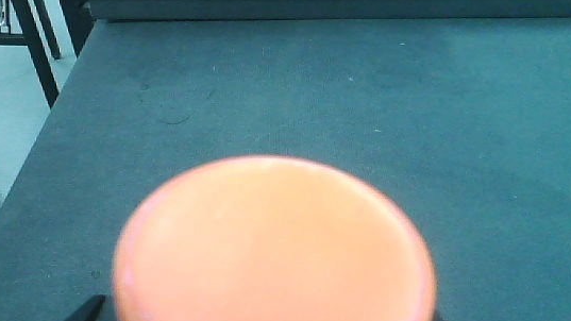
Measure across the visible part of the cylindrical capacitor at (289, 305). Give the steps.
Physical span: about 4.6 cm
Opposite edges: (116, 305), (434, 305)
Apparent span = 434 - 116 = 318 px
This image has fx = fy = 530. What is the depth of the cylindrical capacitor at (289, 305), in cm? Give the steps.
Depth = focal length * physical span / apparent span = 530 * 4.6 / 318 = 7.7 cm
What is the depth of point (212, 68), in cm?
74.5
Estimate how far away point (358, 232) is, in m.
0.085
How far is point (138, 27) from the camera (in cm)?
84.3
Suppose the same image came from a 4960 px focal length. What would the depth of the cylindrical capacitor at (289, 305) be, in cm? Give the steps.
Depth = focal length * physical span / apparent span = 4960 * 4.6 / 318 = 71.7 cm
